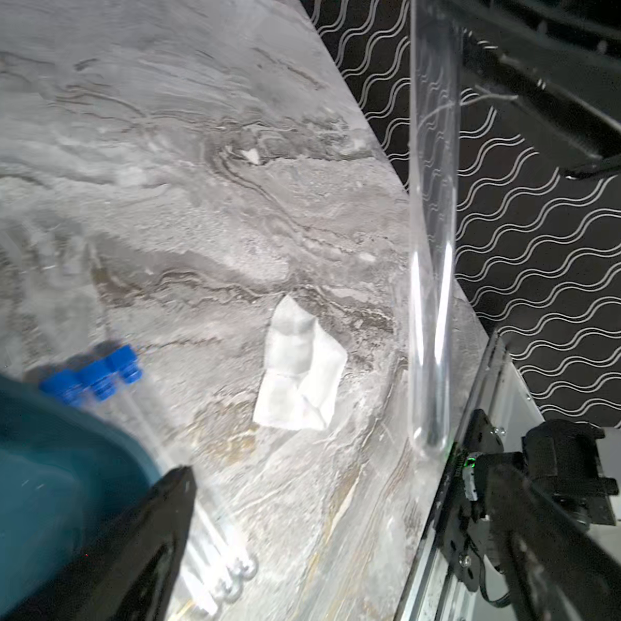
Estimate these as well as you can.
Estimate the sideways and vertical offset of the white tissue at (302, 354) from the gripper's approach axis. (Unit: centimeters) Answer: Aligning the claw with the white tissue at (302, 354) in the gripper's own frame takes 3.9 cm left and 10.2 cm down.
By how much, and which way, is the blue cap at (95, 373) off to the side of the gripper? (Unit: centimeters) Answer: To line the gripper up with the blue cap at (95, 373), it needs to move 14.3 cm left.
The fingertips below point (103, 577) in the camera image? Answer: No.
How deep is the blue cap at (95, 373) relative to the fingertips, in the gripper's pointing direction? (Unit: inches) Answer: The axial distance from the jaws to the blue cap at (95, 373) is 3.8 in.
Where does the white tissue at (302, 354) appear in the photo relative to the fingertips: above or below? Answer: In the photo, the white tissue at (302, 354) is above the fingertips.
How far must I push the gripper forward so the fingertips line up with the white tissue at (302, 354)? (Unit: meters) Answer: The remaining forward travel before the fingers are even with the white tissue at (302, 354) is 0.199 m.
